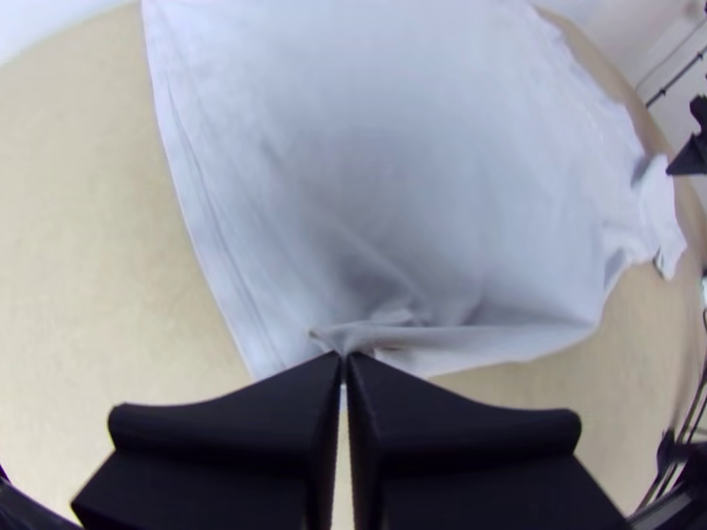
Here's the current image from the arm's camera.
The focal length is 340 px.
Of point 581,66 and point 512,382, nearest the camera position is point 512,382.
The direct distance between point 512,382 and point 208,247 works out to 21 cm.
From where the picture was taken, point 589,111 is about 36 cm away.
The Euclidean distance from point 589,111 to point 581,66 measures 19 cm.
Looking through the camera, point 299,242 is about 20 cm away.
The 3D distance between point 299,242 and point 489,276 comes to 12 cm.
